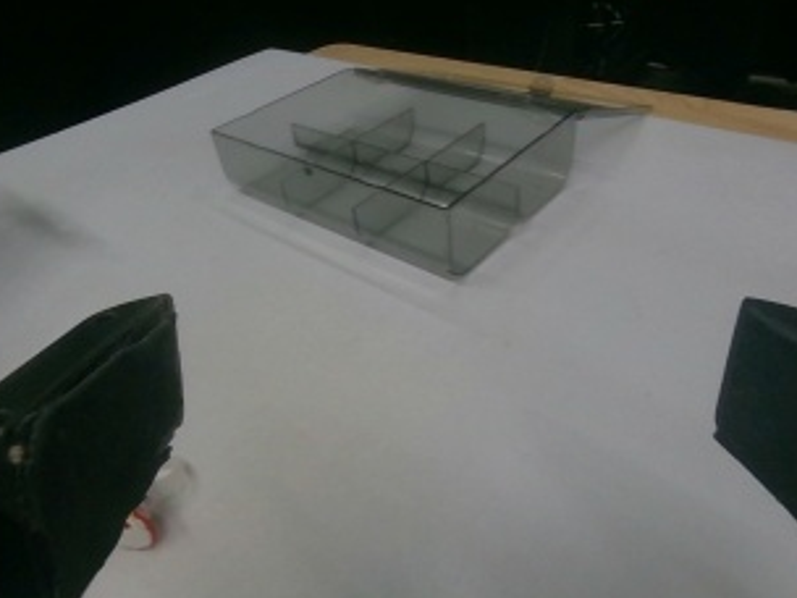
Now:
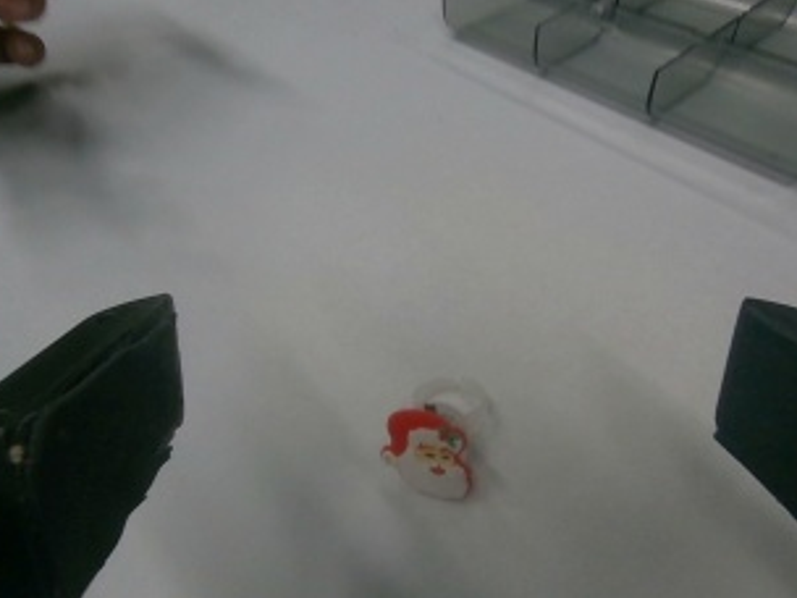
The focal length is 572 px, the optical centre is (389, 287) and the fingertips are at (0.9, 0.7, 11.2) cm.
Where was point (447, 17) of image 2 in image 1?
[230, 177]
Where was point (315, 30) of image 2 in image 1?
[136, 194]
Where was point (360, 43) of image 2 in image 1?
[167, 202]
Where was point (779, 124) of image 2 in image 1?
[451, 237]
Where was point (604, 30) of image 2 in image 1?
[345, 179]
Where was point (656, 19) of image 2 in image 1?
[380, 169]
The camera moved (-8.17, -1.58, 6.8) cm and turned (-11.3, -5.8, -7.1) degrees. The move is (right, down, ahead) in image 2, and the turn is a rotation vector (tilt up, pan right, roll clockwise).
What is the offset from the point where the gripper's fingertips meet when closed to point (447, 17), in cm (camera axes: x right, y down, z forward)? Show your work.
In image 1: (230, 177)
Lens distortion: small
With the camera's turn undone = (230, 177) rotated by (11.3, 5.8, 7.1) degrees = (305, 41)
Parallax in x = 305 - 447 = -142 px
Pixels from centre = 305 - 389 = -84 px
Depth = (focal length × move right - pixels from centre × move ahead) / parallax = (572 × (-8.17) - (-84) × 6.8) / (-142) = (-4673.24 - (-571.2)) / (-142) = -4102.04 / (-142) = 28.9 cm
Right of the camera ≈ 2.9 cm
Down from the camera ≈ -13.8 cm
Offset = (right, down, depth) - fingertips = (2.9, -13.8, 28.9) - (0.9, 0.7, 11.2) = (2.0, -14.5, 17.7) cm
Is that point where the fingertips would close? no
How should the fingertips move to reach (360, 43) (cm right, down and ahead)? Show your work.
In image 1: (167, 202)
Lens distortion: small
With the camera's turn undone = (167, 202) rotated by (11.3, 5.8, 7.1) degrees = (241, 62)
Parallax in x = 241 - 360 = -119 px
Pixels from centre = 241 - 389 = -148 px
Depth = (focal length × move right - pixels from centre × move ahead) / parallax = (572 × (-8.17) - (-148) × 6.8) / (-119) = (-4673.24 - (-1006.4)) / (-119) = -3666.84 / (-119) = 30.8 cm
Right of the camera = (x - centre x) × depth / focal length = (360 - 389) × 30.8 / 572 = -1.6 cm
Down from the camera = (y - centre y) × depth / focal length = (43 - 287) × 30.8 / 572 = -13.1 cm
Offset = (right, down, depth) - fingertips = (-1.6, -13.1, 30.8) - (0.9, 0.7, 11.2) = (-2.5, -13.8, 19.6) cm
Is that point where the fingertips would close? no
